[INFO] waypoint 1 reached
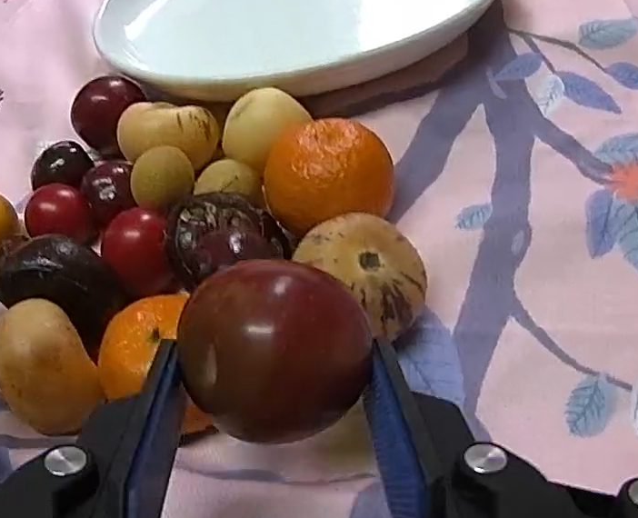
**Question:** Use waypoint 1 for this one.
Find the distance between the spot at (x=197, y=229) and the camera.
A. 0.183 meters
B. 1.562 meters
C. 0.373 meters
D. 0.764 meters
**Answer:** A.

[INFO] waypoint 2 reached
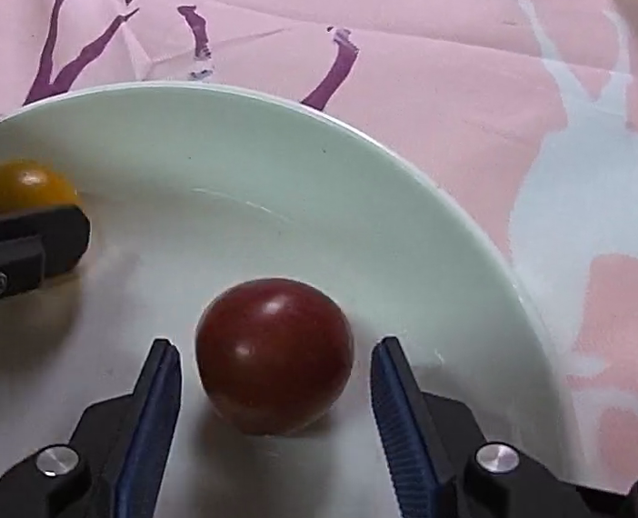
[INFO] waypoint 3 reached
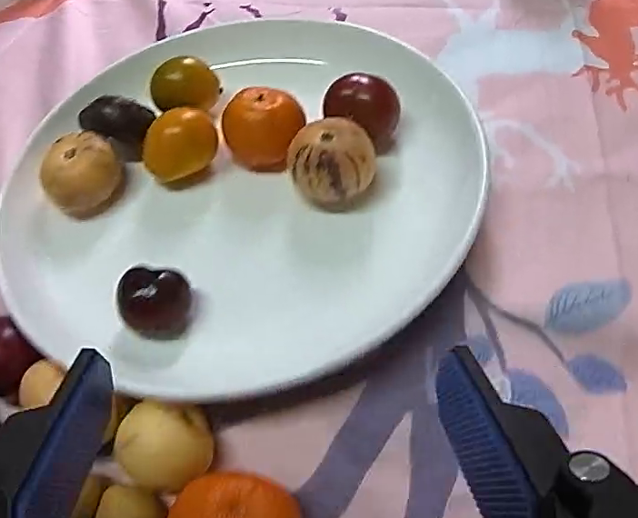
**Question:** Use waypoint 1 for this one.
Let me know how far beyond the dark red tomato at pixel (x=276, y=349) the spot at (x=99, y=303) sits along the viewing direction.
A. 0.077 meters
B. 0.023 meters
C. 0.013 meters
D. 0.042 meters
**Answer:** A.

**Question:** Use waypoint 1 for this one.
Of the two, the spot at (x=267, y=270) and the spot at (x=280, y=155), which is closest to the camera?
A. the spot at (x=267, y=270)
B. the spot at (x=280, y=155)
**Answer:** A.

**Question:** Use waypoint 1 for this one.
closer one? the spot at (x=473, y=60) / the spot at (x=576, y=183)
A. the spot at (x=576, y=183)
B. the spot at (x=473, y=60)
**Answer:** A.

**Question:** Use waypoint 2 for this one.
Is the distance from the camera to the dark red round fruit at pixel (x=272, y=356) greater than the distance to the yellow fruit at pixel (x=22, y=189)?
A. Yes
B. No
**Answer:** B.

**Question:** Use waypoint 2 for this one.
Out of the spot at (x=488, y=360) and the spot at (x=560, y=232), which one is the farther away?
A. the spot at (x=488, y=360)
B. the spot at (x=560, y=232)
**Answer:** B.

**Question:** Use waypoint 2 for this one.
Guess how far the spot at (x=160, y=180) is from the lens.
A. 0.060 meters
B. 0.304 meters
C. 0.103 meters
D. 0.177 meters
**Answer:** D.

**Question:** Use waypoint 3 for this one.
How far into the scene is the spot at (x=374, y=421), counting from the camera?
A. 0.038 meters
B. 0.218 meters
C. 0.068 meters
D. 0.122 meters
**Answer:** B.

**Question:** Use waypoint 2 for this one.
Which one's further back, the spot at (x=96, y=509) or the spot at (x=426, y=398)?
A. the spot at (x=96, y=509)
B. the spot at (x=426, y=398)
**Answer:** B.

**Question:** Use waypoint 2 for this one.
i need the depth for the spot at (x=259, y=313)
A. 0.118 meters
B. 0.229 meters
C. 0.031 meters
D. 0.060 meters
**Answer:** A.

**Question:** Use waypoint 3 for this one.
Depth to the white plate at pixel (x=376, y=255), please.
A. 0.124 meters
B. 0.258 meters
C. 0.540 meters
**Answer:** B.

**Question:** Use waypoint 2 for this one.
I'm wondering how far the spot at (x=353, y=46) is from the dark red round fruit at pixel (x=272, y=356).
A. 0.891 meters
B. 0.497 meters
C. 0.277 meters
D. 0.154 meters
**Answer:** D.

